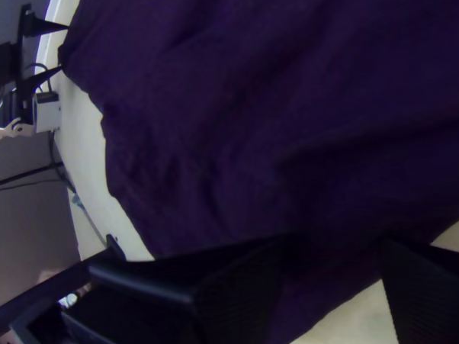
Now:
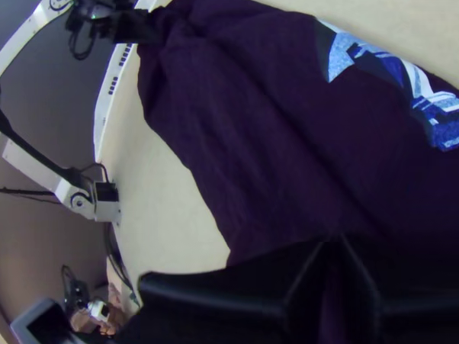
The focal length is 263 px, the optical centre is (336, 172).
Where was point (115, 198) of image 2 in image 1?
[55, 99]
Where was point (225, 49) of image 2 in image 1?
out of view
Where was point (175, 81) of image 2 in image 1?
out of view
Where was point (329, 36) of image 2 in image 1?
out of view
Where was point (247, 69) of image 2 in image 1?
out of view
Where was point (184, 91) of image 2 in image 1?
out of view
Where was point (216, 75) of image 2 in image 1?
out of view
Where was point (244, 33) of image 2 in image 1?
out of view
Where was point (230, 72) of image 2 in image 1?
out of view
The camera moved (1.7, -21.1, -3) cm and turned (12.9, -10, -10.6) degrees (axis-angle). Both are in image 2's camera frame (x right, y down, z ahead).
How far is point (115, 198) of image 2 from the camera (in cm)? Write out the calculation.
In image 1: (55, 99)
Lens distortion: too large to triangulate
Depth ≈ 39.8 cm
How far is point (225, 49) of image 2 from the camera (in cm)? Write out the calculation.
In image 1: out of view, so can't triangulate
Depth ≈ 19.3 cm
